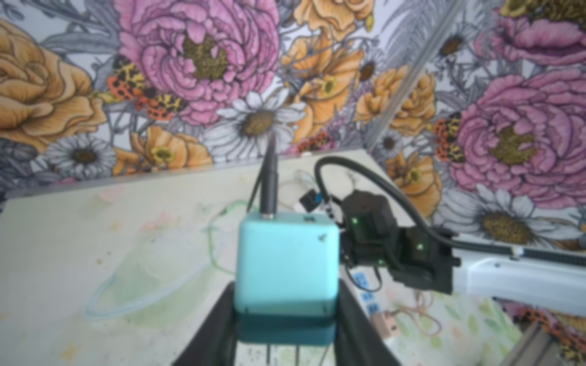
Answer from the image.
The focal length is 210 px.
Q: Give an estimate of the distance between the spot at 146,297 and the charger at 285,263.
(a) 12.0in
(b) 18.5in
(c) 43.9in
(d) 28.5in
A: (b) 18.5in
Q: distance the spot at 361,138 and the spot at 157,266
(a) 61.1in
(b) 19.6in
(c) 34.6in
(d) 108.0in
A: (c) 34.6in
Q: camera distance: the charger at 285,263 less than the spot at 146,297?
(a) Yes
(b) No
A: (a) Yes
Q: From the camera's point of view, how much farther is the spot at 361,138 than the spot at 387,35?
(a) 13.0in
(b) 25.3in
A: (a) 13.0in
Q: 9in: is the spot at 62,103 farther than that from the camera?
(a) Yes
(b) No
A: (a) Yes
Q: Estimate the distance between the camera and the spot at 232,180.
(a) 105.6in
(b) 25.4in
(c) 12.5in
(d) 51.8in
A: (b) 25.4in
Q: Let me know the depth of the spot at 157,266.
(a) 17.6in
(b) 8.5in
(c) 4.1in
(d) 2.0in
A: (a) 17.6in
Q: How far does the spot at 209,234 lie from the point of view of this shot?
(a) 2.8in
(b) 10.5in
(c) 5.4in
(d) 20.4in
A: (d) 20.4in
